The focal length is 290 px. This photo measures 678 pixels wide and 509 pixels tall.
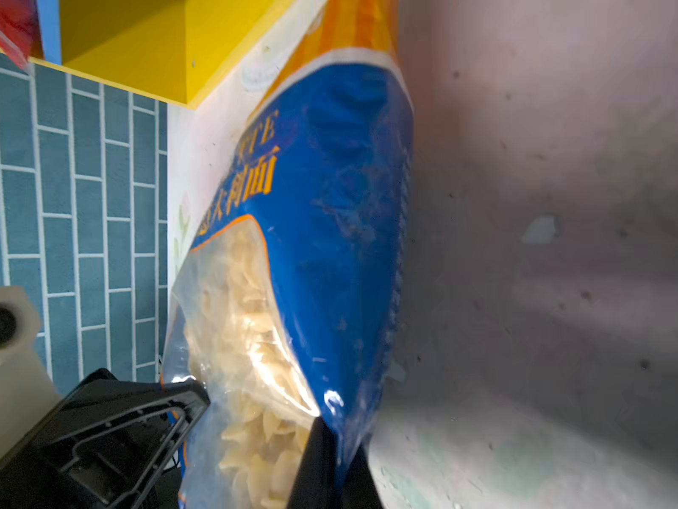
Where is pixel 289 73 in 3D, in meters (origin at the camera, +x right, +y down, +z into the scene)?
(-0.020, -0.065, 0.113)

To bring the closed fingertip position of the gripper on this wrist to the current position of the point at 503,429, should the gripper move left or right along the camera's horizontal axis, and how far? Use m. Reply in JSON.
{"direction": "right", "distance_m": 0.072}

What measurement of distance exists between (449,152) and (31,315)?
0.221 metres

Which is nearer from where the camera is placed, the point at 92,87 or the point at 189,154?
the point at 189,154

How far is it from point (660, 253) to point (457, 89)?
92 mm

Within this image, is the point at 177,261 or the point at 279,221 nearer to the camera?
the point at 279,221

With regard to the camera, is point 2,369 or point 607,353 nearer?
point 607,353

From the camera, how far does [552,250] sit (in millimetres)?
108

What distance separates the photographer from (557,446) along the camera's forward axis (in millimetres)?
106

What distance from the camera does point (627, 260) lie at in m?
0.094

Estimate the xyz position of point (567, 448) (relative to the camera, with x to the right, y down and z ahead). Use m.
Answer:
(0.082, 0.066, 0.104)

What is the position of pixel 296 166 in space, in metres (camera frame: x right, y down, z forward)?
(-0.014, -0.026, 0.093)

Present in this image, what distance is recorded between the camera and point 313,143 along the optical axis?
9.4 centimetres

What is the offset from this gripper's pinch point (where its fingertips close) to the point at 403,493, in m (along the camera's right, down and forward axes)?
(0.039, 0.068, 0.062)

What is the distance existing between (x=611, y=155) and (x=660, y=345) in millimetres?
57

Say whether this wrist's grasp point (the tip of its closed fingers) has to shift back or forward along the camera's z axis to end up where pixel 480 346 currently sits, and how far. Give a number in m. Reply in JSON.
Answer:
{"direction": "forward", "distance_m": 0.034}

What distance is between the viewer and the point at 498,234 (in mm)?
121

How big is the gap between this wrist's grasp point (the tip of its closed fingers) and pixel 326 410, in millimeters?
30

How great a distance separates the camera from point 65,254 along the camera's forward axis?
473 millimetres

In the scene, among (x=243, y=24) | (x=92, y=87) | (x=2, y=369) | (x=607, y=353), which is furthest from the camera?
(x=92, y=87)

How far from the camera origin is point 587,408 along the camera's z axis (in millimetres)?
100

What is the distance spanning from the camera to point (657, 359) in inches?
3.51

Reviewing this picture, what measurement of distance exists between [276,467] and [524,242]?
0.112 metres

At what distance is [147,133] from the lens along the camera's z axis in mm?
535

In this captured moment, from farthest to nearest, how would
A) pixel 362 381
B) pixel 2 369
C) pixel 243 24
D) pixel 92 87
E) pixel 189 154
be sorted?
pixel 92 87 > pixel 189 154 > pixel 243 24 > pixel 2 369 > pixel 362 381

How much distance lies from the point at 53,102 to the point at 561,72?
2.128 feet
